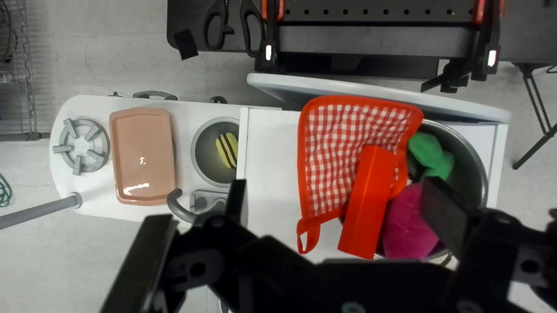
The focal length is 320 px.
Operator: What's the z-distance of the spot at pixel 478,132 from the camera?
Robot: 306 mm
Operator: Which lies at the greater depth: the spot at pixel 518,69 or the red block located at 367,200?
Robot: the spot at pixel 518,69
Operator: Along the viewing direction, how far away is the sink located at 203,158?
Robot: 759 mm
